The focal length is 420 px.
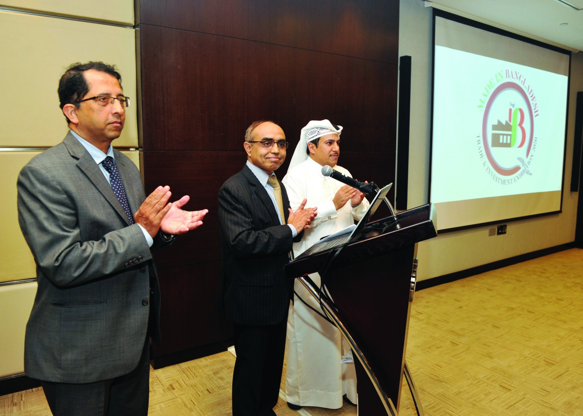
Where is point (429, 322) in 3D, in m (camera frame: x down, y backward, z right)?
(0.96, -3.55, 1.17)

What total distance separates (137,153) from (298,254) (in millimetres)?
1224

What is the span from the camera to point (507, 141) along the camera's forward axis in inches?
203

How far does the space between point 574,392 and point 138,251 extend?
8.60ft

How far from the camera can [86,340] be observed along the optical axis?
1.27m

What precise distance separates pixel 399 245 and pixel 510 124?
4.78 m

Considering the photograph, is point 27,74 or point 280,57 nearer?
point 27,74

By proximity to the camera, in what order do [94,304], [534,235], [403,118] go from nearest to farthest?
[94,304]
[403,118]
[534,235]

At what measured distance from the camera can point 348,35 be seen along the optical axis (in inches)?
134

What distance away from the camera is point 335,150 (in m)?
2.45

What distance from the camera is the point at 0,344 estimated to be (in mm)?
2410

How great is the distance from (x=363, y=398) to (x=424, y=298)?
2.88 meters

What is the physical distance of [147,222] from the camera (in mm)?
1291

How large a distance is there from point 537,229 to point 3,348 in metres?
6.20

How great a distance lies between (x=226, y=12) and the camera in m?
2.79

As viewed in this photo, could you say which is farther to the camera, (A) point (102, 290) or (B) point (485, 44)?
(B) point (485, 44)

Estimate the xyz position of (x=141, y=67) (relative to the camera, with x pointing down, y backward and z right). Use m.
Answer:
(-0.84, -2.54, -0.90)

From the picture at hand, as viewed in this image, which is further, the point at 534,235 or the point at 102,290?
the point at 534,235

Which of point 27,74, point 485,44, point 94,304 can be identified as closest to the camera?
point 94,304

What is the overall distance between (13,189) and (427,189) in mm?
3571

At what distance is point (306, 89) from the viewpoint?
3.22m

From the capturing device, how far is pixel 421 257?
175 inches

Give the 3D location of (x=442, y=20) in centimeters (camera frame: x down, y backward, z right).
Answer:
(-188, -421, 152)
